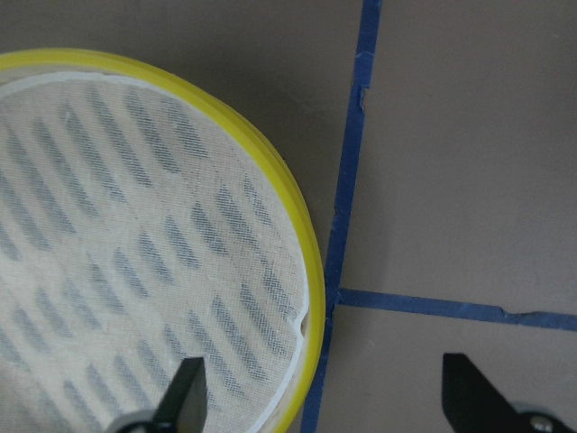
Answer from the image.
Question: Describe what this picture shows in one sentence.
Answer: A round object with a yellow rim and a pale, slotted-looking inside sits on a grey surface marked with blue tape, with dark gripper fingers at the bottom edge.

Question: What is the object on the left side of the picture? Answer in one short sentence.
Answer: It is a round, yellow-rimmed tray or basket with a whitish cloth-like lining.

Question: The steamer tray at (271, 171) is less than 10 cm from camera, true? Answer yes or no.
Answer: no

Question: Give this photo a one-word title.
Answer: Steamer

